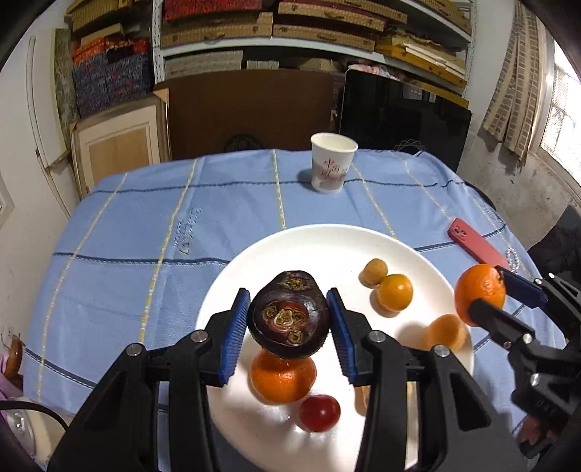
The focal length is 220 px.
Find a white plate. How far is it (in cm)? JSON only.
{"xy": [312, 243], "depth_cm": 24.4}
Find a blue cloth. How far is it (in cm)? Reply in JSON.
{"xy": [145, 225], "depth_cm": 28.0}
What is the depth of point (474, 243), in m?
0.288
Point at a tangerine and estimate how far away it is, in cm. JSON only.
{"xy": [283, 376], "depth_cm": 12.6}
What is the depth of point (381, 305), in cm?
21.2
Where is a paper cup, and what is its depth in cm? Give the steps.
Position in the image: (333, 162)
Edge pixels: (311, 163), (352, 162)
Apparent size = √((352 − 311)² + (163 − 162)²) = 41 px
Physical size ≈ 6.2 cm
Distance = focal length × physical size ÷ apparent size = 220 × 6.2 ÷ 41 = 33.3 cm
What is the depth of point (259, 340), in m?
0.100
